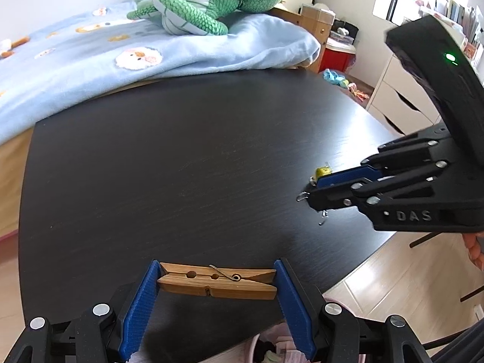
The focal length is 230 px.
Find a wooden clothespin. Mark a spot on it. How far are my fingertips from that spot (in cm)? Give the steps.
Where the fingertips would meet: at (217, 267), depth ≈ 13.1 cm
Wooden clothespin: at (211, 280), depth ≈ 10.9 cm
Ahead = object depth - fingertip depth = 10.9 - 13.1 = -2.2 cm
Right of the fingertips ≈ -0.3 cm
Down from the fingertips ≈ 0.1 cm
Distance = √(ahead² + right² + down²) = √((-2.2)² + (-0.3)² + 0.1²) = 2.2 cm
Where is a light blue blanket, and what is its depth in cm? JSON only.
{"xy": [66, 45], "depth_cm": 49.8}
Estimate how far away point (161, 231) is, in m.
0.20
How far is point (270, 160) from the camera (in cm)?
25.4
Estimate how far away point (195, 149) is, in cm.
25.6
